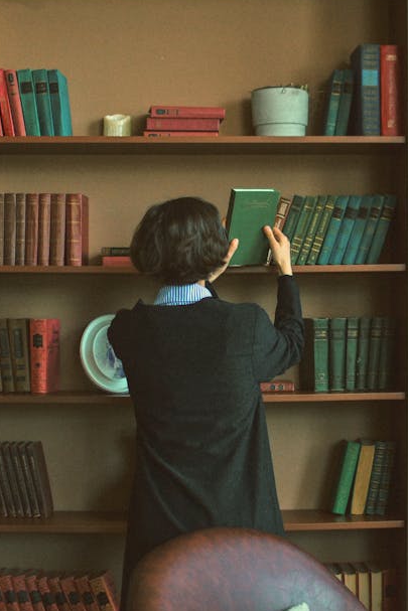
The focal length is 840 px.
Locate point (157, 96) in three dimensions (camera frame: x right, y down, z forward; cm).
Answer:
(-17, -75, 299)

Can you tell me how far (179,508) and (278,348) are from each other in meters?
0.46

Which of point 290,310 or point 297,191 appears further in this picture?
point 297,191

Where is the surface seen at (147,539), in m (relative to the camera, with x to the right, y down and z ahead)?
(-0.14, 0.56, 2.02)

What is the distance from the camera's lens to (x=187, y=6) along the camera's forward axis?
9.82 feet

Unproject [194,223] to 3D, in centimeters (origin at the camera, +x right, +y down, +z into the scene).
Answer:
(-2, -20, 204)

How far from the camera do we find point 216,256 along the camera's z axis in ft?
6.69

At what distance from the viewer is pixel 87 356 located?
9.30 ft

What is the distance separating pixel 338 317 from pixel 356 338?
149 mm

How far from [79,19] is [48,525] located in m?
1.76

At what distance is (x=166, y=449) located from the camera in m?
2.00

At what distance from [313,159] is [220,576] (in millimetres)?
1725

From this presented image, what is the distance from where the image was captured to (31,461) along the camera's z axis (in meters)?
2.78

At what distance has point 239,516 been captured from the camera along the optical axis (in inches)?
79.3

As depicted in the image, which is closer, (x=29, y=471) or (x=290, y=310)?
(x=290, y=310)

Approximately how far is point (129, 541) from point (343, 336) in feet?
3.53

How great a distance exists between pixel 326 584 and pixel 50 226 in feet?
5.01

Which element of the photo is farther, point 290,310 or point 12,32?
point 12,32

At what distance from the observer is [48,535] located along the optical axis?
2.99 m

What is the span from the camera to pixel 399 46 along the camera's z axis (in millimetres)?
2798

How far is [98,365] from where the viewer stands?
2829 mm
